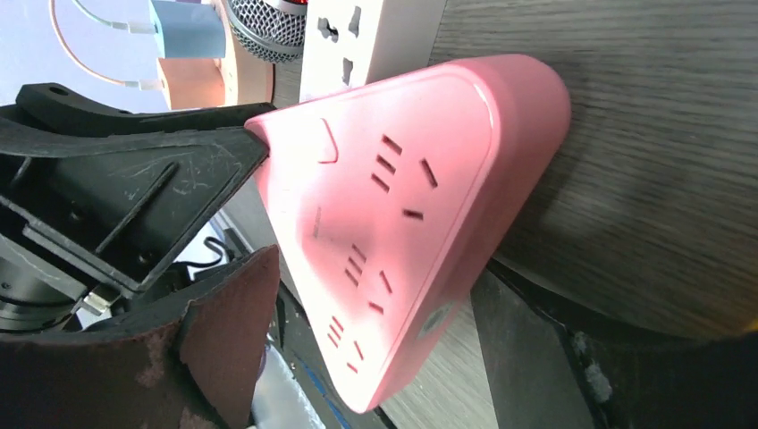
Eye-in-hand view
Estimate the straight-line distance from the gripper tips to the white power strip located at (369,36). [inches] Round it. 3 inches
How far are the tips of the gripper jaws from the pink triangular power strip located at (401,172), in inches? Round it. 2 inches
